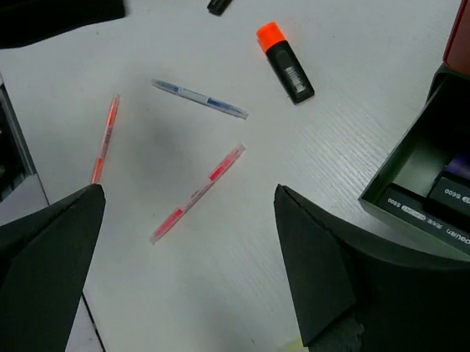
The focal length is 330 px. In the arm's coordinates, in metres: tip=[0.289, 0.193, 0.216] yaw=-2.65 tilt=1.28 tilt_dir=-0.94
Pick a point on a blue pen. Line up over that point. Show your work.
Blue pen: at (187, 93)
Where the gripper would land: (281, 240)
Error right in the picture ≈ -0.105 m
Error up in the picture ≈ 0.187 m
Picture right, in the arm's axes = (cos(yaw), sin(yaw)) = (cos(-2.65), sin(-2.65)) = (-0.882, -0.472)
Picture up, in the arm's axes = (-sin(yaw), cos(yaw)) = (0.472, -0.882)
Move = error right × picture right + error up × picture up = -0.105 × (-0.882, -0.472) + 0.187 × (0.472, -0.882) = (0.181, -0.115) m
Goal = tip + move = (0.289, 0.193) + (0.181, -0.115) = (0.470, 0.078) m
Distance to move = √(0.181² + (-0.115)²) = 0.214 m
Lined up already (within 0.02 m)? 0.214 ≥ 0.02, so no
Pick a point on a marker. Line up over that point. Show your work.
Marker: at (287, 67)
Where the gripper would land: (281, 240)
Error right in the picture ≈ 0.024 m
Error up in the picture ≈ 0.181 m
Picture right, in the arm's axes = (cos(yaw), sin(yaw)) = (cos(-2.65), sin(-2.65)) = (-0.882, -0.472)
Picture up, in the arm's axes = (-sin(yaw), cos(yaw)) = (0.472, -0.882)
Move = error right × picture right + error up × picture up = 0.024 × (-0.882, -0.472) + 0.181 × (0.472, -0.882) = (0.064, -0.171) m
Goal = tip + move = (0.289, 0.193) + (0.064, -0.171) = (0.353, 0.022) m
Distance to move = √(0.064² + (-0.171)²) = 0.183 m
Lined up already (within 0.02 m)? 0.183 ≥ 0.02, so no
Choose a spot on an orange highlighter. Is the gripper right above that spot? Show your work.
Orange highlighter: at (96, 176)
Where the gripper would land: (281, 240)
Error right in the picture ≈ -0.247 m
Error up in the picture ≈ 0.095 m
Picture right, in the arm's axes = (cos(yaw), sin(yaw)) = (cos(-2.65), sin(-2.65)) = (-0.882, -0.472)
Picture up, in the arm's axes = (-sin(yaw), cos(yaw)) = (0.472, -0.882)
Move = error right × picture right + error up × picture up = -0.247 × (-0.882, -0.472) + 0.095 × (0.472, -0.882) = (0.263, 0.033) m
Goal = tip + move = (0.289, 0.193) + (0.263, 0.033) = (0.552, 0.226) m
Distance to move = √(0.263² + 0.033²) = 0.265 m
Lined up (within 0.02 m)? 0.265 ≥ 0.02, so no
